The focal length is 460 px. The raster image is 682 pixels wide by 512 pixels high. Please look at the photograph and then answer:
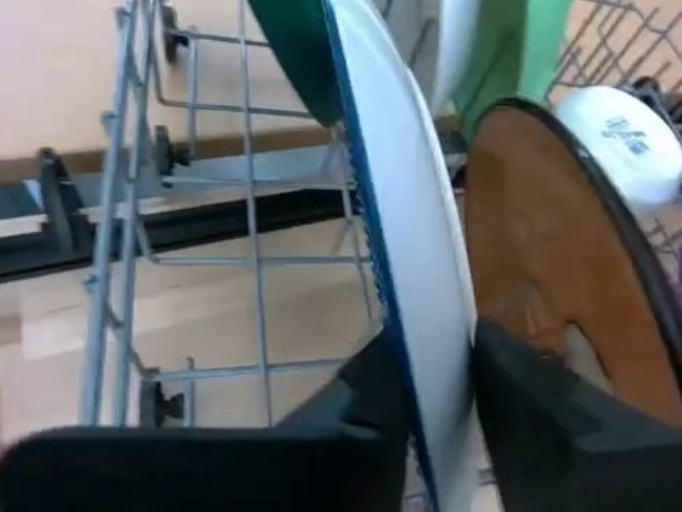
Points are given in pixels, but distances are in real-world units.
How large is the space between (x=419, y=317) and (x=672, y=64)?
2.259ft

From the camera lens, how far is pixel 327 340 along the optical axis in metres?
0.301

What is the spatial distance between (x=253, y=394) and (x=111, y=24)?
32.3cm

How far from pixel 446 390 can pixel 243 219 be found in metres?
0.258

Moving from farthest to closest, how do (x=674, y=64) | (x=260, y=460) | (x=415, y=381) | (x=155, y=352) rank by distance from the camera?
(x=674, y=64), (x=155, y=352), (x=415, y=381), (x=260, y=460)

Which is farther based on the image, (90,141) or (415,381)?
(90,141)

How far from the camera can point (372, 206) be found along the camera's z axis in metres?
0.084

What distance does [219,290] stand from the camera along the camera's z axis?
0.995 feet

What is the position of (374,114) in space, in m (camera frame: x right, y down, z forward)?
(0.007, -0.027, 0.088)

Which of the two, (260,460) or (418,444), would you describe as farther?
(418,444)

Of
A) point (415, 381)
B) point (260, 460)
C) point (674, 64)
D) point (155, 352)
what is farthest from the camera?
point (674, 64)

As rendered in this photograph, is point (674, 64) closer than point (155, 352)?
No

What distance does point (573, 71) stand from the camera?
0.512 metres

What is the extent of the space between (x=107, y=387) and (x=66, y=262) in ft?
0.274

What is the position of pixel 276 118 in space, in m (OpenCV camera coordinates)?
(-0.050, -0.109, 0.372)

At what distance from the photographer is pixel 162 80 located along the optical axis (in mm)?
380

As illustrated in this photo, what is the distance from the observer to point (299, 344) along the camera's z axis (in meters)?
0.296

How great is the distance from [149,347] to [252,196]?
116mm

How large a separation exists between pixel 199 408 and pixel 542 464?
239mm

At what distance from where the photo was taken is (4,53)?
356 mm

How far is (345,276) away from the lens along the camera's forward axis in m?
0.326

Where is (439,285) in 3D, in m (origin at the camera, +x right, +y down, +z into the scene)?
(0.019, 0.006, 0.089)

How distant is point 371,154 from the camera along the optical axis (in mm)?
85
